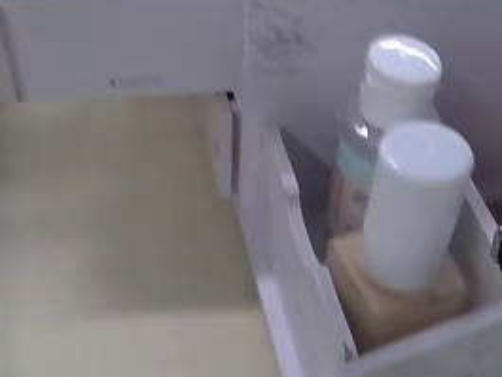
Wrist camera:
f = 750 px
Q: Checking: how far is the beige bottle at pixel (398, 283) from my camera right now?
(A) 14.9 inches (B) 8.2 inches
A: B
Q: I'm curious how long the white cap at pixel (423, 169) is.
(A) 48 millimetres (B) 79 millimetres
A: A
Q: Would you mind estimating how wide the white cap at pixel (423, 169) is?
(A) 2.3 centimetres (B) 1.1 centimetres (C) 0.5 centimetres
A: A
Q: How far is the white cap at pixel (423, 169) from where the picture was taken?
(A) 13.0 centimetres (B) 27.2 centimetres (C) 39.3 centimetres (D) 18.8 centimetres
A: D
